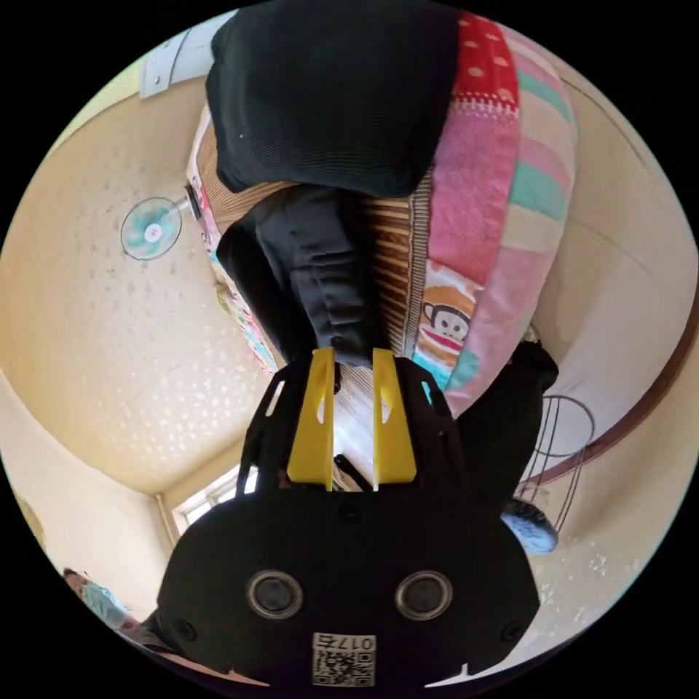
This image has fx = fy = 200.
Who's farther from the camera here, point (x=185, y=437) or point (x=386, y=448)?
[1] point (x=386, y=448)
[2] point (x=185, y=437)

2

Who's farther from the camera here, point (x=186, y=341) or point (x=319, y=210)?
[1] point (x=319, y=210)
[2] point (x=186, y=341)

2

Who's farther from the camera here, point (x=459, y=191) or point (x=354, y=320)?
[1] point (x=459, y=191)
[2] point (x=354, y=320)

2

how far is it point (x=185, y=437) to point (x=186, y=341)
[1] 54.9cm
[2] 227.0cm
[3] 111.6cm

3

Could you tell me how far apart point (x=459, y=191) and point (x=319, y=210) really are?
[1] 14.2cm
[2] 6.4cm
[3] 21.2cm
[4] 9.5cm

4

